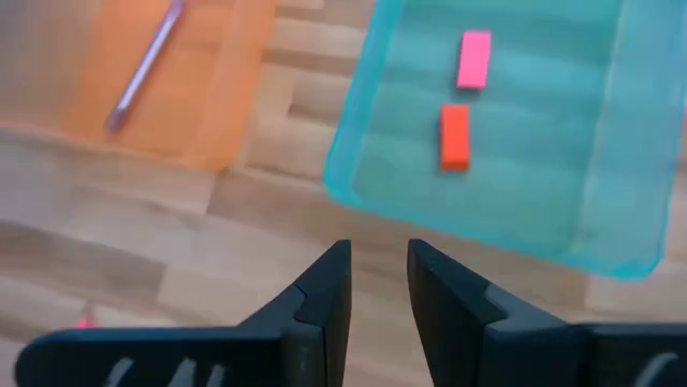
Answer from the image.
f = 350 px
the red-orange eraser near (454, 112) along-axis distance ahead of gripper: 17.3 centimeters.
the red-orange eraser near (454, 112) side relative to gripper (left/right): Right.
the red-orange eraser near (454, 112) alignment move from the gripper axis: 6.8 centimeters to the right / 2.1 centimeters up.
